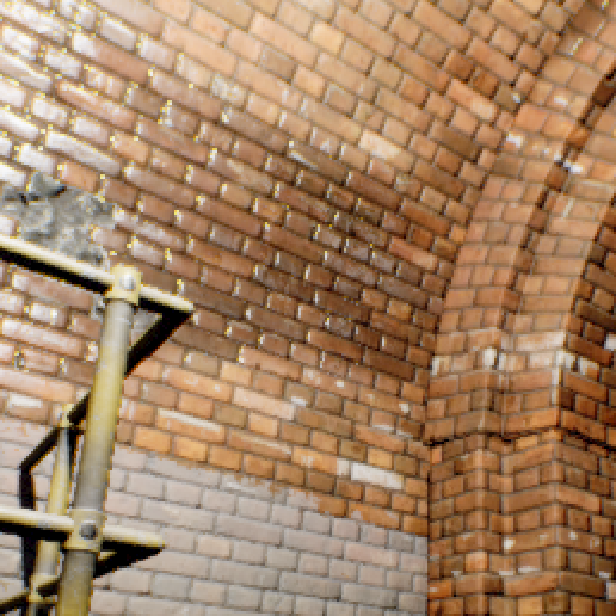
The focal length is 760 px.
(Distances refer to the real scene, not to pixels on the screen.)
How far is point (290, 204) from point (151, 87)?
28.3 inches

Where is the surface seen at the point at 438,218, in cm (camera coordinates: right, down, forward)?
(64, -40, 391)

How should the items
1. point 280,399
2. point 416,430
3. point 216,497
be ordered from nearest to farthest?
point 216,497
point 280,399
point 416,430

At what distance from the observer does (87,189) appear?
315 centimetres

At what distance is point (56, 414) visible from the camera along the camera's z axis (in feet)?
9.23

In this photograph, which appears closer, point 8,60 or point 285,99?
point 8,60

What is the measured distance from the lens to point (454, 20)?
12.1 ft

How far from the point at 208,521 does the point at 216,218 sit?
128 cm

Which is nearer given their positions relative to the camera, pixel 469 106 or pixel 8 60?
pixel 8 60

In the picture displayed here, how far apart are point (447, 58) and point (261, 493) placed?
2.12m

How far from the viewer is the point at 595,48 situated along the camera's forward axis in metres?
3.65

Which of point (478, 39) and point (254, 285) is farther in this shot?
point (478, 39)

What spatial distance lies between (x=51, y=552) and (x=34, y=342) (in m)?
1.04

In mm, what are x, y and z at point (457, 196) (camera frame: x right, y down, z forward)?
(739, -501, 3942)

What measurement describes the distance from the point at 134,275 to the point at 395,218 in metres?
2.37

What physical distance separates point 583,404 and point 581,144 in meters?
1.18

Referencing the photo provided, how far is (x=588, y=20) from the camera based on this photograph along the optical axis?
375 centimetres

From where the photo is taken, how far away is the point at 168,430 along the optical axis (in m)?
3.02

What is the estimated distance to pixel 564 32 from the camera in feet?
12.7

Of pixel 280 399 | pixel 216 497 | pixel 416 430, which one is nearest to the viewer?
pixel 216 497

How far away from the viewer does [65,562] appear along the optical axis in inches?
51.0

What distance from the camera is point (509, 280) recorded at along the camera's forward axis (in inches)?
143

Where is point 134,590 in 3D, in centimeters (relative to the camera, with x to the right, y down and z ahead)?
(-64, 105, 269)
